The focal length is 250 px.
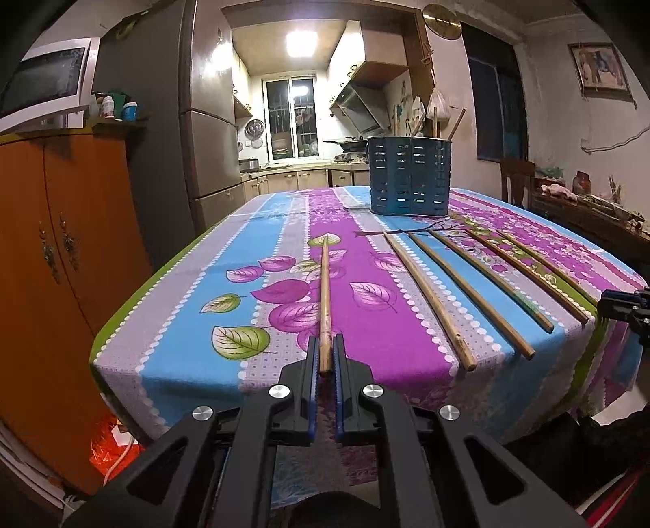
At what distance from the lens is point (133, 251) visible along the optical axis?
28.23 inches

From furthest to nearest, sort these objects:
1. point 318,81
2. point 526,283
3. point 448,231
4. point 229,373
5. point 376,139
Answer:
point 318,81 → point 376,139 → point 448,231 → point 526,283 → point 229,373

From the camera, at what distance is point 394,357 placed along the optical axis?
0.14m

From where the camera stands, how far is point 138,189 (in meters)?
0.76

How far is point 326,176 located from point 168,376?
127.26 inches

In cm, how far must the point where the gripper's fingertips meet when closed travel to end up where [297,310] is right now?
5.8

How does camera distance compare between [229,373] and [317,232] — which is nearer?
[229,373]

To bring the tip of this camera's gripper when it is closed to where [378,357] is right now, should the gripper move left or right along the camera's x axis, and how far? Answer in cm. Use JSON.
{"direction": "right", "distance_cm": 3.1}

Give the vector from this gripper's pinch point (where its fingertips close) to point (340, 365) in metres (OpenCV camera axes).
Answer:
(0.007, 0.001, -0.034)

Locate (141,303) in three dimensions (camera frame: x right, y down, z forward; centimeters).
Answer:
(-18.8, 2.7, 20.6)

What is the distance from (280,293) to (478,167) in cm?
198.2

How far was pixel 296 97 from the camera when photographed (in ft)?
9.87

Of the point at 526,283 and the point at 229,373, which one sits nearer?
the point at 229,373

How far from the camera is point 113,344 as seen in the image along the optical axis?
148 mm

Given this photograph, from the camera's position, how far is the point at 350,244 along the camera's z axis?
0.994ft

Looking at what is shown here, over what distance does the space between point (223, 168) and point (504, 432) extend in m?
1.25

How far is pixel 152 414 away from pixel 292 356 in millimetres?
118

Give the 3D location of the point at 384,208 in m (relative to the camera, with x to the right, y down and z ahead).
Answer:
(0.107, -0.121, 0.426)

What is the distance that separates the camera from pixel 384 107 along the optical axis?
2054 mm

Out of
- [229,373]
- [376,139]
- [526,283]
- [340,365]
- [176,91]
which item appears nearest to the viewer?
[340,365]

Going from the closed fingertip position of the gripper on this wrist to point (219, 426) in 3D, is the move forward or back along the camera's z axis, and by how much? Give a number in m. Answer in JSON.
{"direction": "back", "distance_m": 0.071}

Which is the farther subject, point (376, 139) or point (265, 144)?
point (265, 144)

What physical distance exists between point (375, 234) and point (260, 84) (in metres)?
3.81

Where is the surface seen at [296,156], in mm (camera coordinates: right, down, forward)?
(-413, -1776, 3400)

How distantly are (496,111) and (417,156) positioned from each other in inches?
80.24

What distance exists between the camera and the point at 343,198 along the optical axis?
60.0 cm

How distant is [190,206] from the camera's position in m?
0.82
